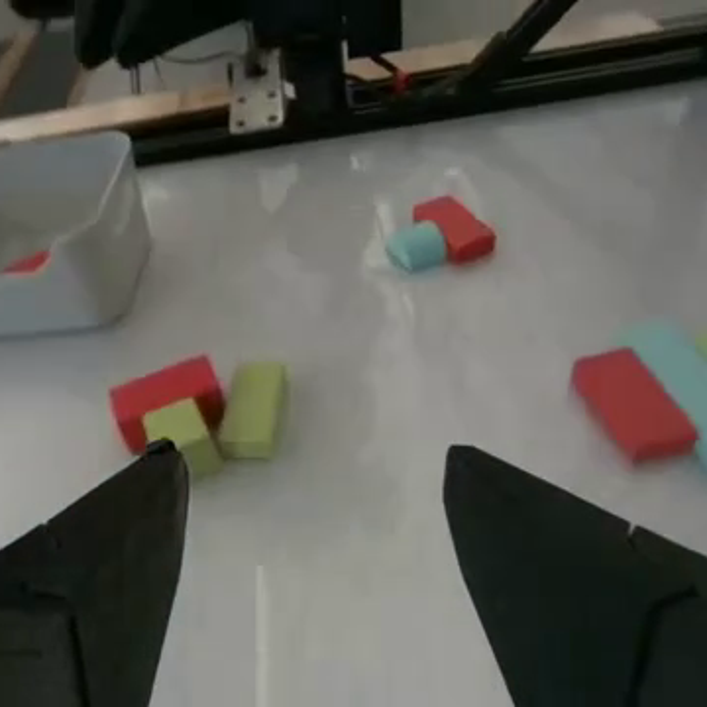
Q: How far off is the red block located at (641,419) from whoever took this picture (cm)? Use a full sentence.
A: The red block located at (641,419) is at a depth of 31.2 cm.
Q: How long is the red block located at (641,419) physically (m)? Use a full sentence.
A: The estimated length of the red block located at (641,419) is 0.063 m.
